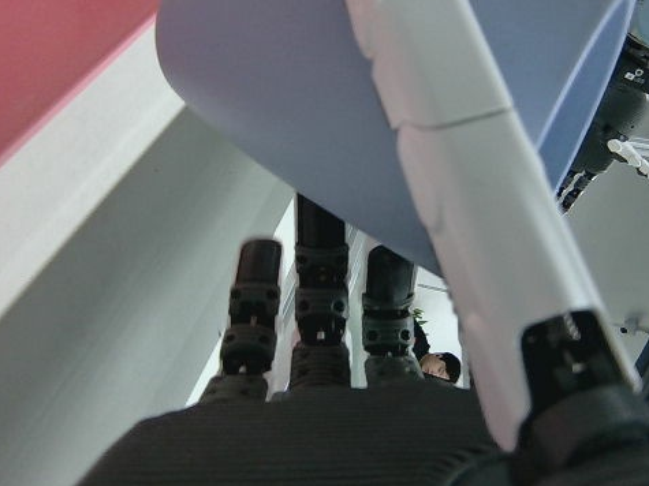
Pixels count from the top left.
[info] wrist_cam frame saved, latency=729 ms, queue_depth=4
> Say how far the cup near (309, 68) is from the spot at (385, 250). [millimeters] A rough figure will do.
83mm
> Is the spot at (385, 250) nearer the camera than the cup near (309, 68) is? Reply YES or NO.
NO
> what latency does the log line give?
729 ms
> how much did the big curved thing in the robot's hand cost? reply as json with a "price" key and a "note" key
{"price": null, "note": "can't tell the price from a photo"}
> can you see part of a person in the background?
yes, part of a person's head is visible near the bottom.
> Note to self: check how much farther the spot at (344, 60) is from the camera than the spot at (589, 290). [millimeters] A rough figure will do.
45mm
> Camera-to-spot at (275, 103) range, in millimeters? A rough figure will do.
131mm
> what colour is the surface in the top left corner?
pinkish red
